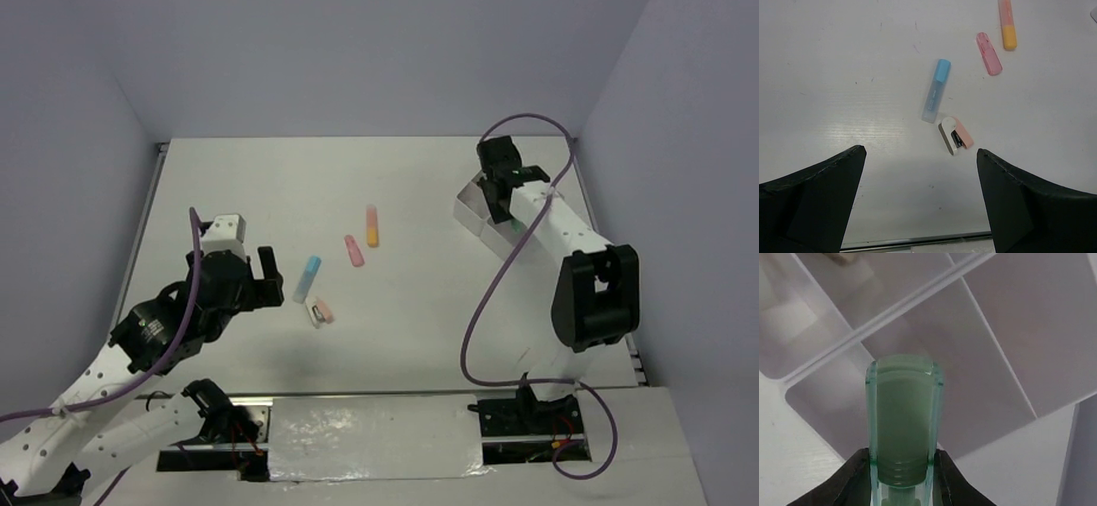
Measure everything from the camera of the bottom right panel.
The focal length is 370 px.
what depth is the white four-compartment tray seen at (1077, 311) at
7.6 in

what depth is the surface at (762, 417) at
9.9 in

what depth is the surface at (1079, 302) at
7.4 in

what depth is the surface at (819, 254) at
9.5 in

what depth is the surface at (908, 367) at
5.1 in

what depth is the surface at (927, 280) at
6.7 in

